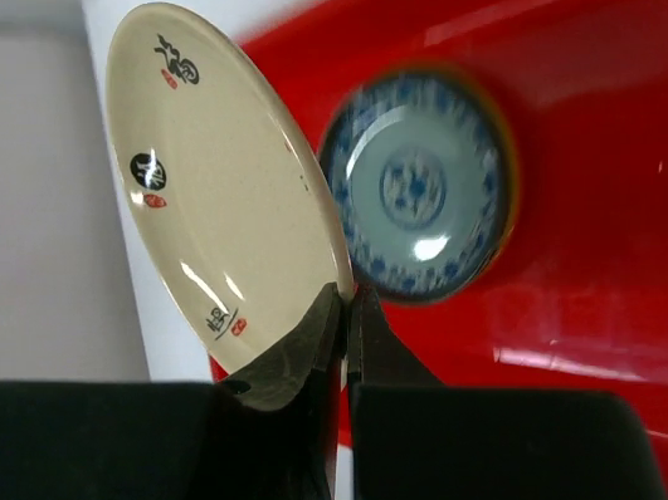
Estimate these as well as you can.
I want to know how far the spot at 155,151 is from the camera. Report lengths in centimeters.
20.4

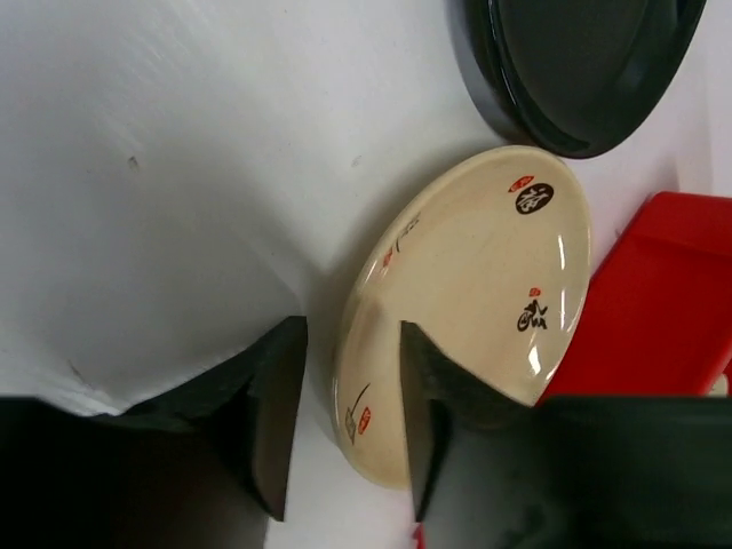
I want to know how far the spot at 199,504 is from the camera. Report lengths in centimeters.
6.4

